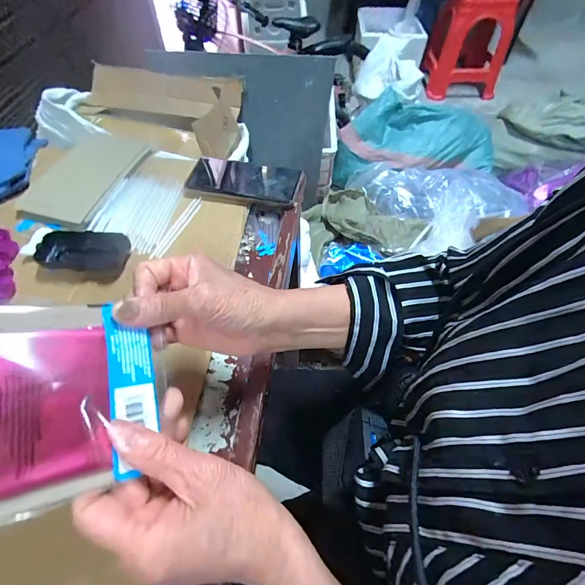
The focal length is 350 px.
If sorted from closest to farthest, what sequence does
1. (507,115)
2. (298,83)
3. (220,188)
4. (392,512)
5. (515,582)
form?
(515,582), (392,512), (220,188), (298,83), (507,115)

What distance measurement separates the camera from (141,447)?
0.715ft

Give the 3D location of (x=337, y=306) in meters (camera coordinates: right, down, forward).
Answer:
(0.040, 0.012, 0.319)

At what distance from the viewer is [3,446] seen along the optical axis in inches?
7.41

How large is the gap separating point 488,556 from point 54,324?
0.28 m

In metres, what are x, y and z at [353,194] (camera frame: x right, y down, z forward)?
(0.225, -0.365, 1.306)

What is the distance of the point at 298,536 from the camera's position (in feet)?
0.74

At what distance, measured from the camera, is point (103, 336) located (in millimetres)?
239

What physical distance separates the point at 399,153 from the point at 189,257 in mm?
1389

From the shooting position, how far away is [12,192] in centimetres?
51.5

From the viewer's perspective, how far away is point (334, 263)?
1043 millimetres

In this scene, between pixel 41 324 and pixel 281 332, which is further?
pixel 281 332

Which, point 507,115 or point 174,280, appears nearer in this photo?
point 174,280

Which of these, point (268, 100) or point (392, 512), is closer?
point (392, 512)

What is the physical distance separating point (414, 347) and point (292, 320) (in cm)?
14.1

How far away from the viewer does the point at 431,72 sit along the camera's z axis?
210.7 centimetres

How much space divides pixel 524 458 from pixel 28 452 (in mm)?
266

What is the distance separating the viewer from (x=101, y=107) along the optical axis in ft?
3.17

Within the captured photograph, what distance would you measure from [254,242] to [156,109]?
74.6 cm

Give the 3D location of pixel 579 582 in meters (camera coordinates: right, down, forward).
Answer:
(0.118, 0.119, 0.150)

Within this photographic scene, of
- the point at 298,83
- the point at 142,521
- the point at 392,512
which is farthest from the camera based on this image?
the point at 298,83

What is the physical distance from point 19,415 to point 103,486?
6.4cm

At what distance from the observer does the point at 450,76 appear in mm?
2117
